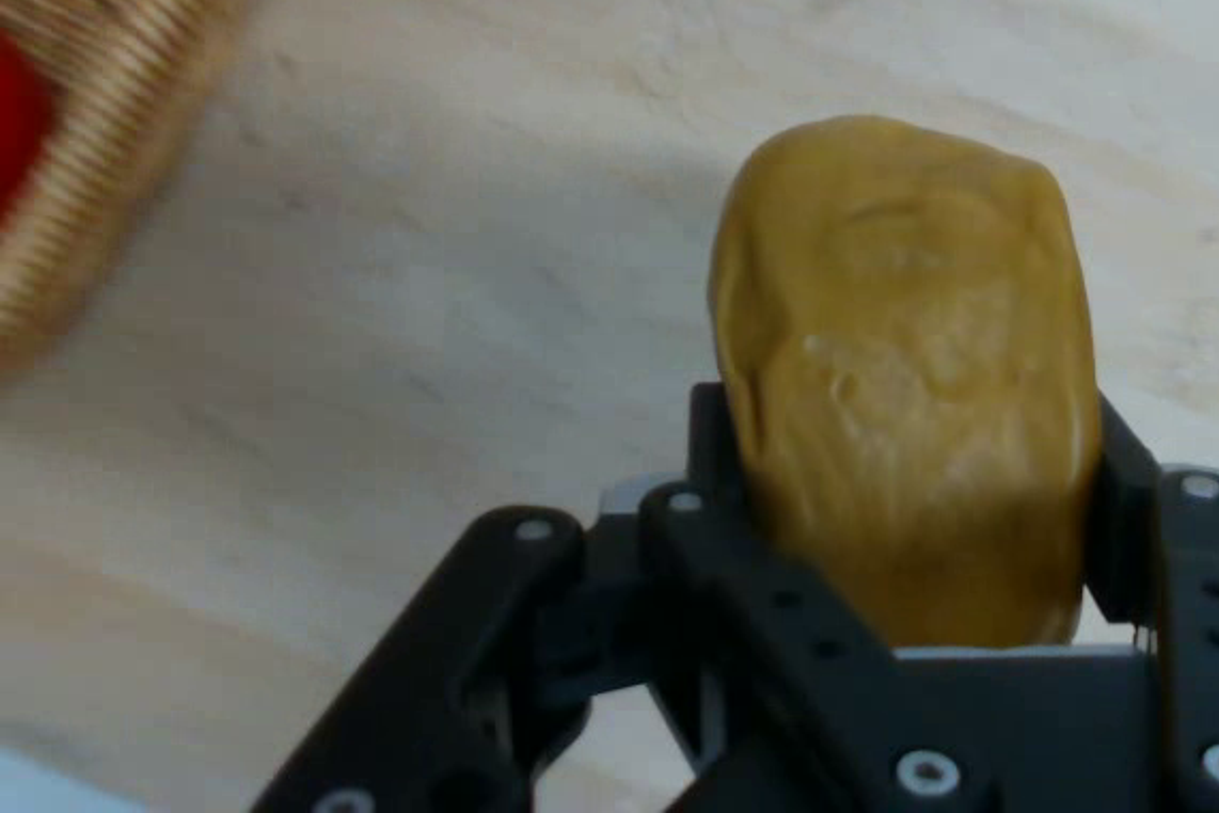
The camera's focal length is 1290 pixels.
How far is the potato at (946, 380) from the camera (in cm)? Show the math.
Physical size ≈ 4.6 cm
Edge pixels: (731, 407), (1093, 363)
Size in pixels = √((1093 − 731)² + (407 − 363)²) = 365 px
Depth = focal length × physical size / size in pixels = 1290 × 4.6 / 365 = 16.3 cm
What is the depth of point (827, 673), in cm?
10.5
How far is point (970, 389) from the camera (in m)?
0.156
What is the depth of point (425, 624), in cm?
12.2
